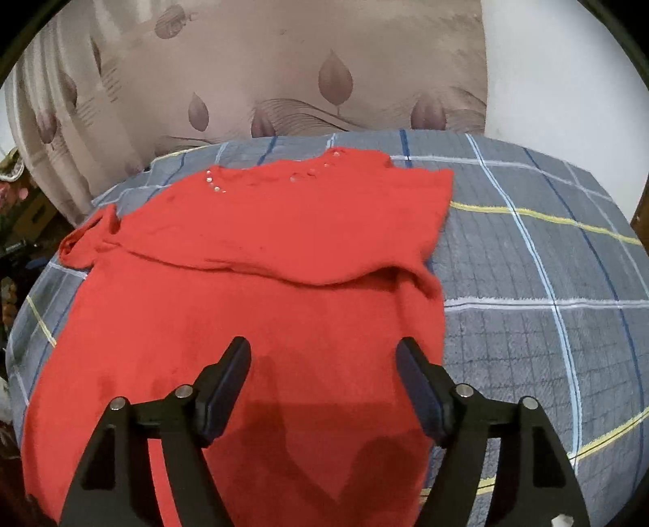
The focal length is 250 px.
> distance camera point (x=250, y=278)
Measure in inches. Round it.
It's about 7 inches away.
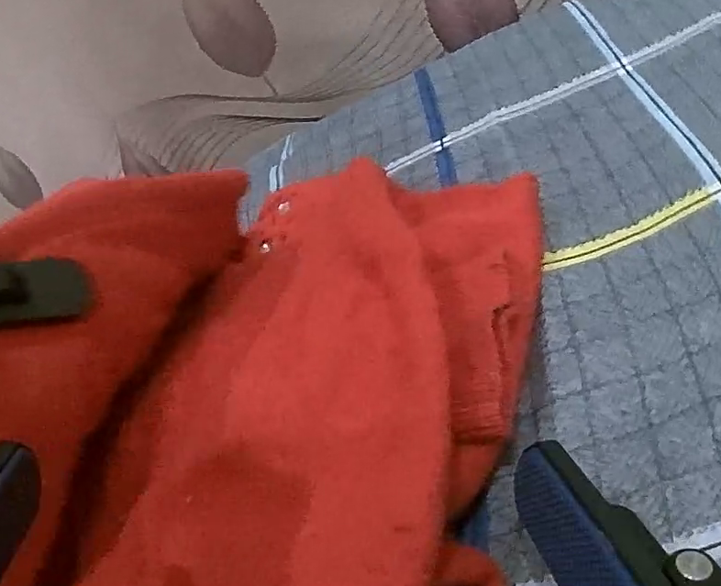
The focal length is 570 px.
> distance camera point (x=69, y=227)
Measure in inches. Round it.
It's about 7 inches away.
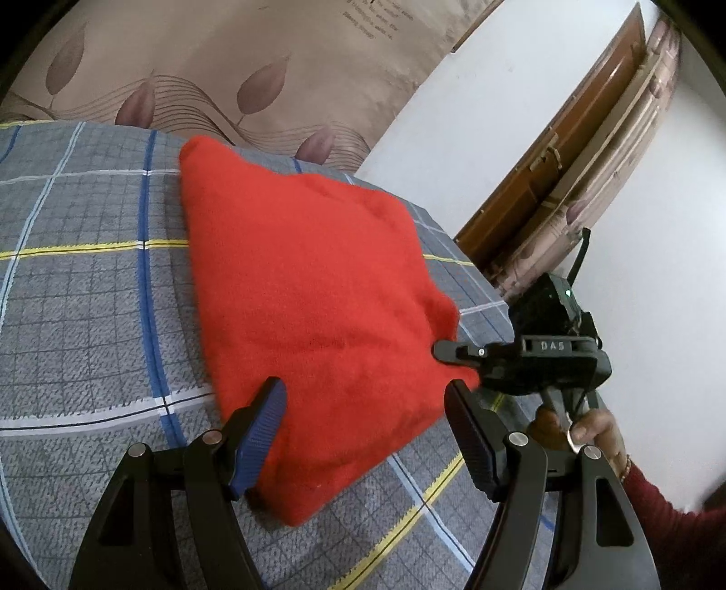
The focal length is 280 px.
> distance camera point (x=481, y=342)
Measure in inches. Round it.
It's about 13 inches away.
